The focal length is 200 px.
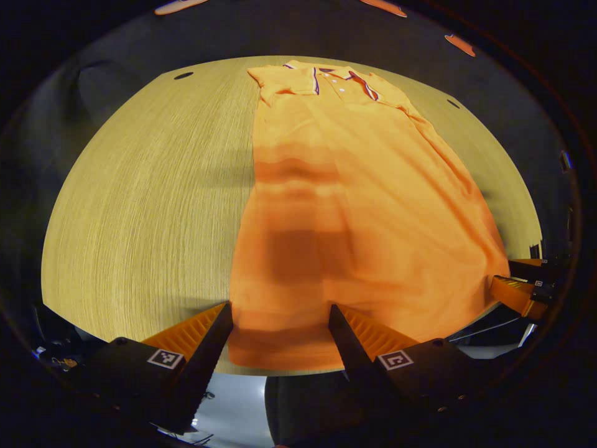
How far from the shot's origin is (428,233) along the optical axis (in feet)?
0.579

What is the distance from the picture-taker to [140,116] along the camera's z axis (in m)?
0.245

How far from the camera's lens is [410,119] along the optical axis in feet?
0.850

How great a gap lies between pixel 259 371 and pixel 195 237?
0.149 meters

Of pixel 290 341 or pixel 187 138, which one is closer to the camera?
pixel 290 341

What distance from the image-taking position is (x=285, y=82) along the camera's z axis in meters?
0.274

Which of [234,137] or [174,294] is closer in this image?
[174,294]

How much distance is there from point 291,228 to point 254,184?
6.4cm

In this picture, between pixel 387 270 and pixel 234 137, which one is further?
pixel 234 137

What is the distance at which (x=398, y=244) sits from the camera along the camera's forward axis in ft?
0.552

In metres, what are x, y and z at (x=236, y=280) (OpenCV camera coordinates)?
(-0.050, 0.053, 0.150)

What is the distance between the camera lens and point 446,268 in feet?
0.537

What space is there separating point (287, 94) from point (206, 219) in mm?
258

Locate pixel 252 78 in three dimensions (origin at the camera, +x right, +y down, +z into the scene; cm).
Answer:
(-8.4, -34.3, 29.9)

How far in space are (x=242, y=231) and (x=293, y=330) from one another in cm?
10.4

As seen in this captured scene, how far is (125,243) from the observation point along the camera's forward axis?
0.150m

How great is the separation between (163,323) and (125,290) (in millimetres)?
58

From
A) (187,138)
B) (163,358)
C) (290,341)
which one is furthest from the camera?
(187,138)

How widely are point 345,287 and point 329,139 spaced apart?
0.593 feet

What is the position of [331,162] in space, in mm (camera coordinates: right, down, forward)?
(36, -72, 197)

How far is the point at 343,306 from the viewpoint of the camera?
0.142 meters

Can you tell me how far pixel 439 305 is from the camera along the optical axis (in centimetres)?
14.7

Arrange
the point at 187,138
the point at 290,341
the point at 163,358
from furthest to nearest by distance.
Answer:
the point at 187,138 → the point at 290,341 → the point at 163,358
